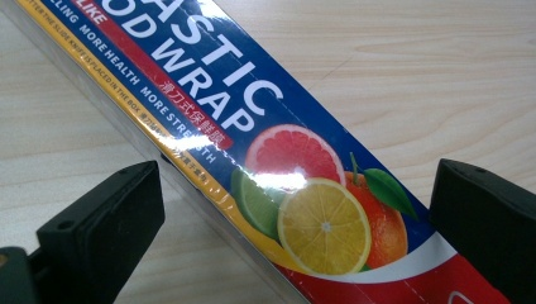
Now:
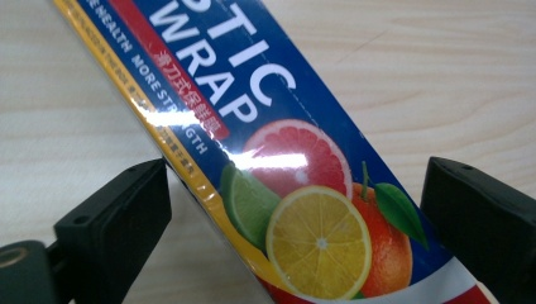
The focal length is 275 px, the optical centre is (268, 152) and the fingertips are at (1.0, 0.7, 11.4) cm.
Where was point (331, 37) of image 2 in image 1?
[300, 67]
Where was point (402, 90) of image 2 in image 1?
[371, 111]
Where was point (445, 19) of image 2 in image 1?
[403, 44]
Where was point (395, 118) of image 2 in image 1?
[366, 137]
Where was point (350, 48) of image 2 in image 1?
[319, 76]
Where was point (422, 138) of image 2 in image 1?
[395, 154]
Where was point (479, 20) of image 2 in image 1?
[434, 43]
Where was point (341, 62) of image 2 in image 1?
[311, 90]
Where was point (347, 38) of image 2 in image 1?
[314, 67]
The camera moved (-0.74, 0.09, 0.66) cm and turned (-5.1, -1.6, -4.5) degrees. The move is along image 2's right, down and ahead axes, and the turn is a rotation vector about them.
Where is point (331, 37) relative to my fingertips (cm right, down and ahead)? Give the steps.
Match in image 1: (300, 67)
Lens distortion: small, but the shift is too small to rely on once the turn is undone
Depth ≈ 15.5 cm
Right of the camera = (x - centre x) × depth / focal length = (331 - 268) × 15.5 / 275 = 3.6 cm
Down from the camera = (y - centre y) × depth / focal length = (37 - 152) × 15.5 / 275 = -6.5 cm
From the fingertips = (right, down, depth) - fingertips = (3.6, -6.5, 15.5) - (1.0, 0.7, 11.4) = (2.6, -7.2, 4.1) cm
Is that point where the fingertips would close? no
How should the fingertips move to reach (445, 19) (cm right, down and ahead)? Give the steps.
Match in image 1: (403, 44)
Lens distortion: small
With the camera's turn undone = (403, 44) rotated by (5.1, 1.6, 4.5) degrees = (428, 25)
Shift in x = 428 - 445 = -17 px
Pixels from centre = 428 - 268 = 160 px
Depth = (focal length × move right - pixels from centre × move ahead) / shift = (275 × (-0.74) - 160 × 0.66) / (-17) = (-203.5 - 105.6) / (-17) = -309.1 / (-17) = 18.2 cm
Right of the camera ≈ 11.9 cm
Down from the camera ≈ -8.9 cm
From the fingertips = (right, down, depth) - fingertips = (11.9, -8.9, 18.2) - (1.0, 0.7, 11.4) = (10.9, -9.6, 6.8) cm
Is that point where the fingertips would close? no
